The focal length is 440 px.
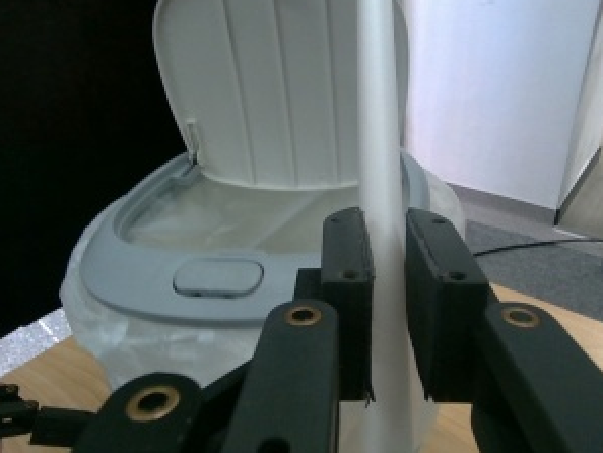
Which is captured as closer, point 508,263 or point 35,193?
point 35,193

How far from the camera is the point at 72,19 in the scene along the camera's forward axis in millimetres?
1098

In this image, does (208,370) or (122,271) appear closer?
(208,370)

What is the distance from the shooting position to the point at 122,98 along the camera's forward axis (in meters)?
1.24

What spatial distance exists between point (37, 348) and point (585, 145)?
2220 mm

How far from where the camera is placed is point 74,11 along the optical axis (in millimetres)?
1094

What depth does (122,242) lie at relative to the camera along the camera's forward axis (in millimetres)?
235

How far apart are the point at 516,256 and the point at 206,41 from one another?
4.983ft

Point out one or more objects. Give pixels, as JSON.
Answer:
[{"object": "thin white rod", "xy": [378, 181]}]

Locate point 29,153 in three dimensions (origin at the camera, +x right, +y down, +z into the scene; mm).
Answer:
(-660, -179, 1140)

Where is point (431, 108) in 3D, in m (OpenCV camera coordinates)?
(0.546, -0.494, 1.796)

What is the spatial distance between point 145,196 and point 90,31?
1.04 meters

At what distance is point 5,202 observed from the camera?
3.751 feet

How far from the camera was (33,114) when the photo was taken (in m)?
1.12

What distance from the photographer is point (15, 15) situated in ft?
3.37

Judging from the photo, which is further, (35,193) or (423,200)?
(35,193)

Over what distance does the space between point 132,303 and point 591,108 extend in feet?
6.49

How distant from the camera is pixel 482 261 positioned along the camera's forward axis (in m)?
1.54
